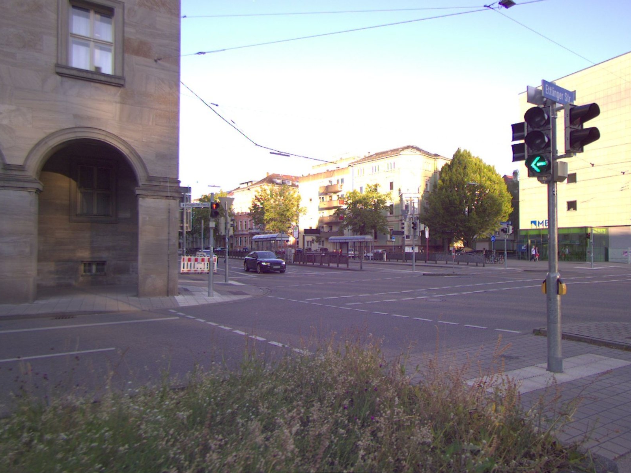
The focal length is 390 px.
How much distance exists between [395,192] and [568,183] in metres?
23.9

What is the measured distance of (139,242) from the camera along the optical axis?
507 inches

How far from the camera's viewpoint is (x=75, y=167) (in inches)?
604

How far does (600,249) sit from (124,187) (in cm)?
4972

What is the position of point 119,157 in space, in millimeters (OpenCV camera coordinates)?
(-7714, -2974, 15781)

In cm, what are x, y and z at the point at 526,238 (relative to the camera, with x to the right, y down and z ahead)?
(2658, 25, 4751)

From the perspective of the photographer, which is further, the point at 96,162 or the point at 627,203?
the point at 627,203

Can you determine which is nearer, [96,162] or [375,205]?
[96,162]

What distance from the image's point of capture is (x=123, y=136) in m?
12.7

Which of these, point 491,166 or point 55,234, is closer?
point 55,234

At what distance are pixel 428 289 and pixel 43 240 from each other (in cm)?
1430

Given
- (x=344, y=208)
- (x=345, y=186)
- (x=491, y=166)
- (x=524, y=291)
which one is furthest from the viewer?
(x=345, y=186)

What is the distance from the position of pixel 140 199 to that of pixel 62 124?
114 inches

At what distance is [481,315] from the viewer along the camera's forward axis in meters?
8.67

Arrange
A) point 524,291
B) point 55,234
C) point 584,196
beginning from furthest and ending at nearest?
point 584,196, point 55,234, point 524,291

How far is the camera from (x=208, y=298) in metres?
12.7

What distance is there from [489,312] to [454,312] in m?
0.84

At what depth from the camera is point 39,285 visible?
46.8 feet

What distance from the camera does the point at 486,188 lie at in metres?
52.3

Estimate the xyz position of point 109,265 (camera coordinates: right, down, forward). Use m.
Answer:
(-7.98, 1.07, 15.55)

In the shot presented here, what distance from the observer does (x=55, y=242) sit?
1480 cm

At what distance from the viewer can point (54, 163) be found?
48.5ft

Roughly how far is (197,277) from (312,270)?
843cm
